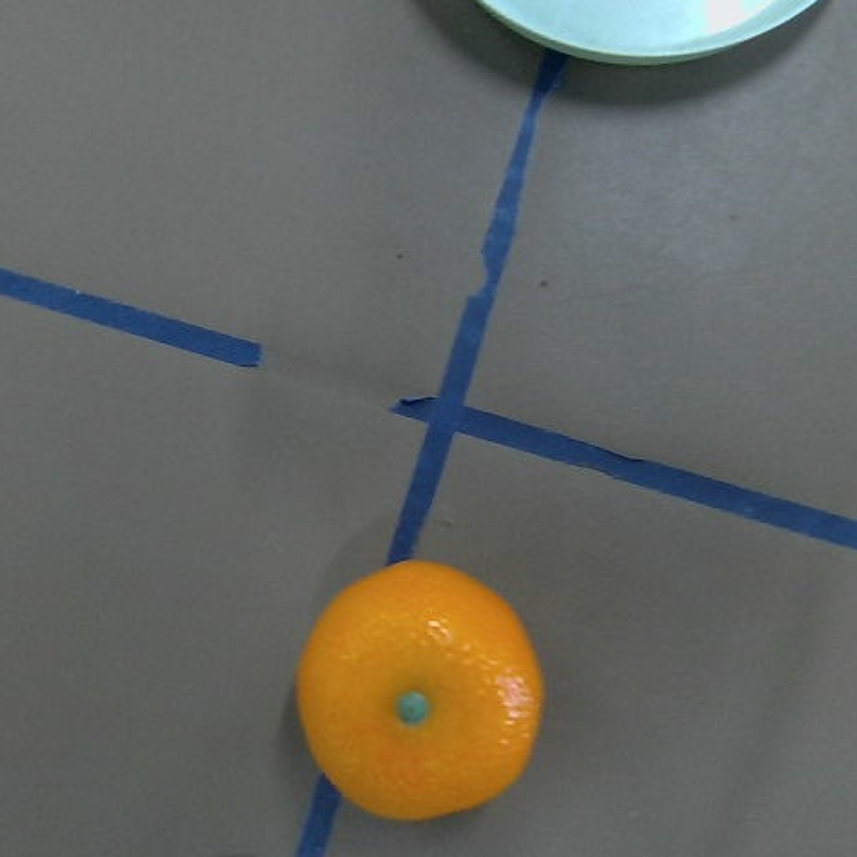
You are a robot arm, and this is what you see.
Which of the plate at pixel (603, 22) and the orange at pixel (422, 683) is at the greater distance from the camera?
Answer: plate
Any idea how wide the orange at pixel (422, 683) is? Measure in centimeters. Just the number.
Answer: 7.1
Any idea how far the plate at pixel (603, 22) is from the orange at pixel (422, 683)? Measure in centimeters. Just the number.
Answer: 24.6
